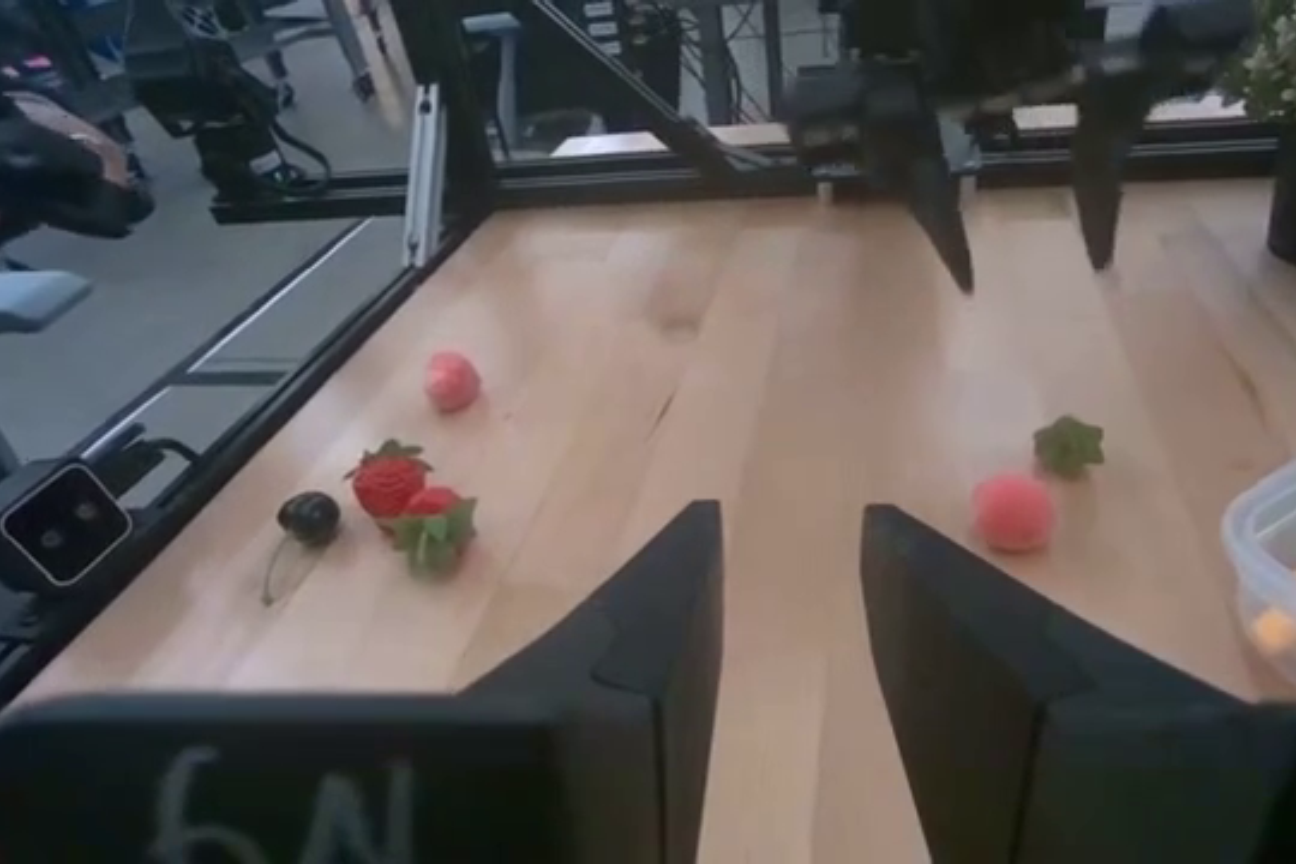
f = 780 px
Query: I'd like to know the width of the pink fruit at [1011, 500].
[A] 44 mm
[B] 30 mm
Result: B
Query: Estimate how far from the lens the pink fruit at [1011, 500] is.
[A] 164 mm
[B] 568 mm
[C] 305 mm
[D] 88 mm
Result: C
